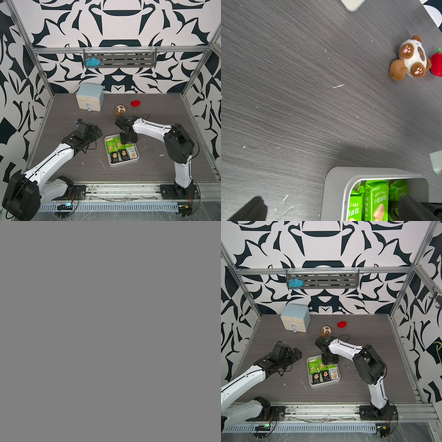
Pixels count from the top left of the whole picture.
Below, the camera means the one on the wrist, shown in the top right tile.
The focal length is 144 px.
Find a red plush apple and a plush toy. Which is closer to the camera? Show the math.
Red plush apple: at (440, 64), depth ≈ 37.3 cm
Plush toy: at (410, 59), depth ≈ 29.9 cm
Depths: 29.9 < 37.3
Closer to the camera: plush toy
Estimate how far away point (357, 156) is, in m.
0.253
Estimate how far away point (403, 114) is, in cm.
32.6
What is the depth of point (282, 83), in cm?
19.4
